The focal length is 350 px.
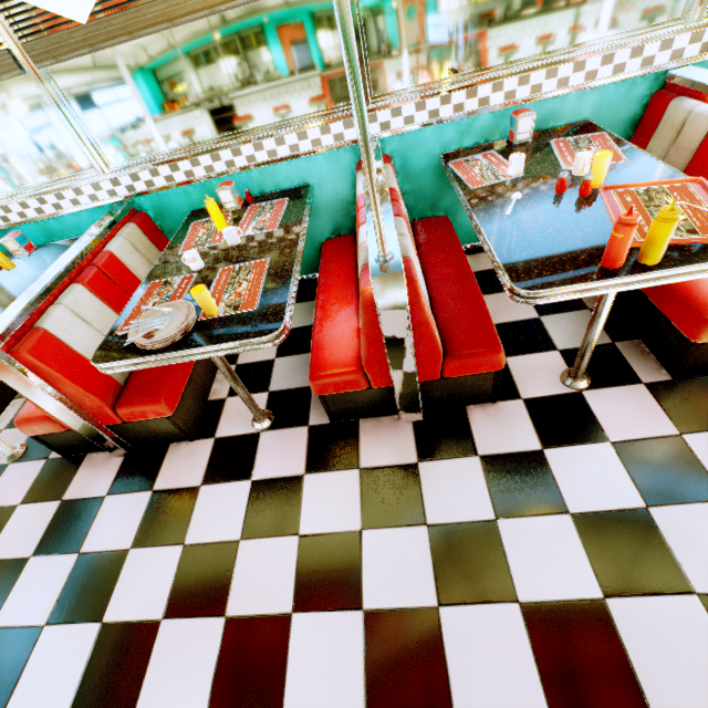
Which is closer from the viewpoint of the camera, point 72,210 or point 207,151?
point 207,151

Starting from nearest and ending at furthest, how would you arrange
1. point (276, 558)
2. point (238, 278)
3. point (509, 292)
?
point (509, 292)
point (276, 558)
point (238, 278)

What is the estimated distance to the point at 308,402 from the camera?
2.46 meters

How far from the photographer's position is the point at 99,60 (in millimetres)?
2230

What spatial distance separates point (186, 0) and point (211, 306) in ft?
5.88

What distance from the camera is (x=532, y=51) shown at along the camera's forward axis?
7.29 ft

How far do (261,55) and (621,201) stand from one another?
7.37 ft

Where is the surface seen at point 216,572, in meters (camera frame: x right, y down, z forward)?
(-0.71, 1.13, 1.82)

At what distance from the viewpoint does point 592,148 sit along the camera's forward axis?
7.04 ft

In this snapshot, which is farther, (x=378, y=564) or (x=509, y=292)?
(x=378, y=564)

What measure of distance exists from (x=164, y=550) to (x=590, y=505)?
87.3 inches

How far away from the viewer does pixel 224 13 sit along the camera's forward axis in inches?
82.0

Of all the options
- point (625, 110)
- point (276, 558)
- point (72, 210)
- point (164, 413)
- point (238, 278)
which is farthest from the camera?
point (72, 210)

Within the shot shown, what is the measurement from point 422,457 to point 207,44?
2.81m

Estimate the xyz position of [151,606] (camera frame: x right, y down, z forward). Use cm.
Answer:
(-102, 127, 178)

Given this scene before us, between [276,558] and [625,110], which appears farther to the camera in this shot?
[625,110]

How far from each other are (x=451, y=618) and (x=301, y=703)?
69 centimetres

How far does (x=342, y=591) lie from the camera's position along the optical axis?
165 centimetres

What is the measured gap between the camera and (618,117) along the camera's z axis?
96.7 inches

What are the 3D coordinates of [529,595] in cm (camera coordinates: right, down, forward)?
(74, 102, 150)

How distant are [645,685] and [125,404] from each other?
108 inches

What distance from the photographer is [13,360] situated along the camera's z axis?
180cm

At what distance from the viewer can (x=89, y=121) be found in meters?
2.47
